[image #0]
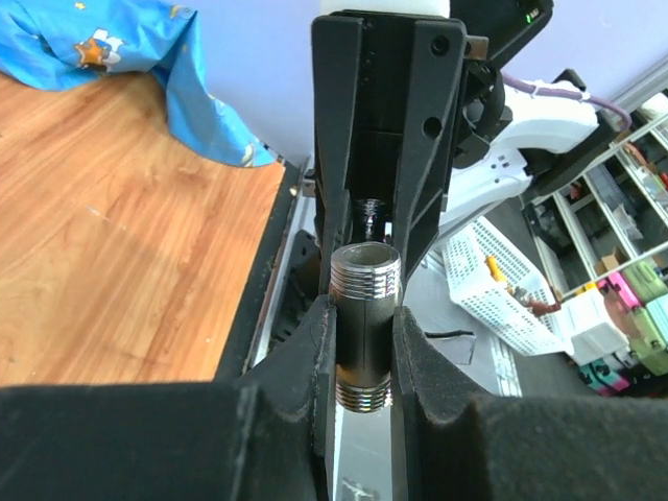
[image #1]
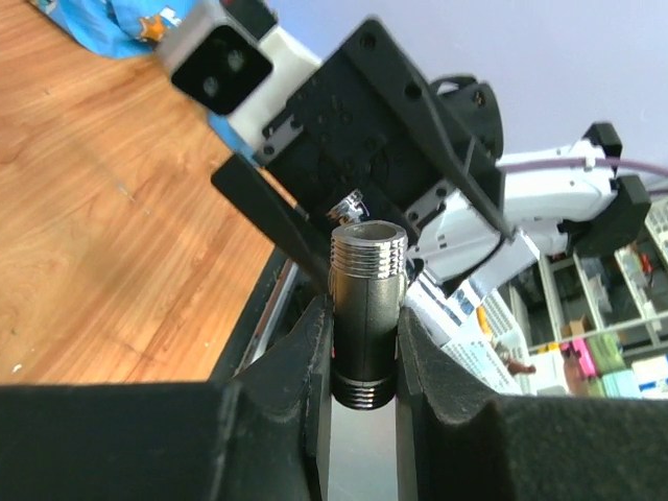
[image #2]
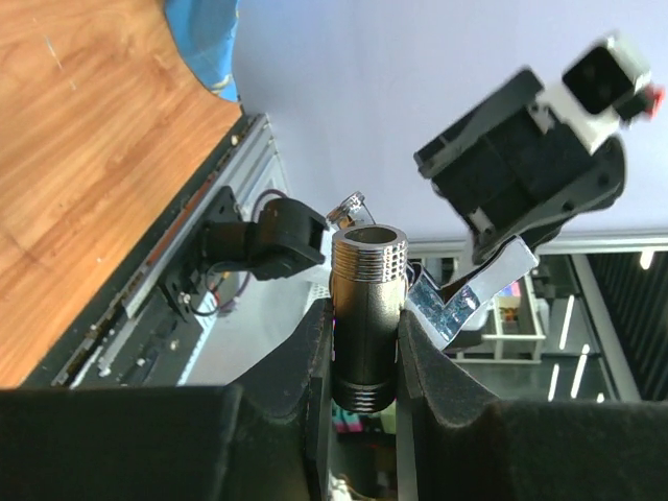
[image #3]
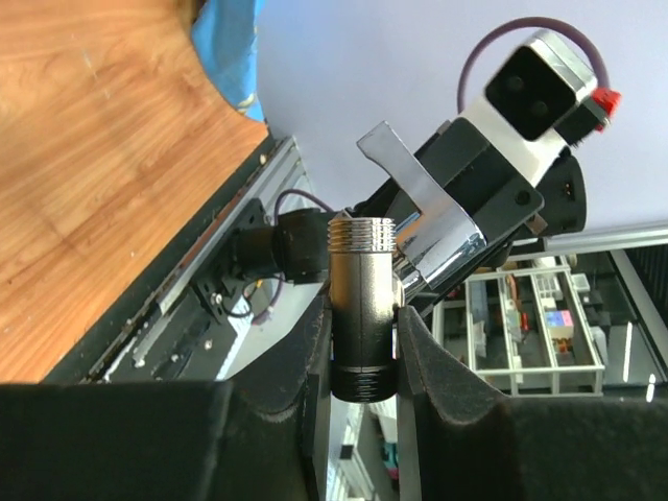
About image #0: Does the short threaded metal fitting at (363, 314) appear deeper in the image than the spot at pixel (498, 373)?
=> No.
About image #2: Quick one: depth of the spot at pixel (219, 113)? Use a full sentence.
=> The distance between the lens and the spot at pixel (219, 113) is 0.63 meters.
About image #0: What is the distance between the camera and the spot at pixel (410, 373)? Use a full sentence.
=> From the lens, the spot at pixel (410, 373) is about 0.08 meters away.
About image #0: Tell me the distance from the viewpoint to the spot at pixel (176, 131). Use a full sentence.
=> The camera depth at the spot at pixel (176, 131) is 0.61 meters.
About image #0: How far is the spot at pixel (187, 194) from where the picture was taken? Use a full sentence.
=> The range from the camera to the spot at pixel (187, 194) is 0.57 meters.
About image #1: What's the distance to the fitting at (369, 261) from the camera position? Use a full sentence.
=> The distance between the camera and the fitting at (369, 261) comes out to 0.11 meters.
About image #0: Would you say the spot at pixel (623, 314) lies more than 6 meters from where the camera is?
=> No.
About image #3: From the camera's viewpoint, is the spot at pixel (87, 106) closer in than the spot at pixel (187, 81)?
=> Yes.
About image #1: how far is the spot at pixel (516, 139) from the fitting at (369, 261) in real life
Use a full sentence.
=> distance from the fitting at (369, 261) to the spot at pixel (516, 139) is roughly 0.70 meters
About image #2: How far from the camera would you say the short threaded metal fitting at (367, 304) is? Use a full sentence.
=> The short threaded metal fitting at (367, 304) sits 0.12 meters from the camera.
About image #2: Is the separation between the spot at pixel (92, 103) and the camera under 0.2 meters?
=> No.
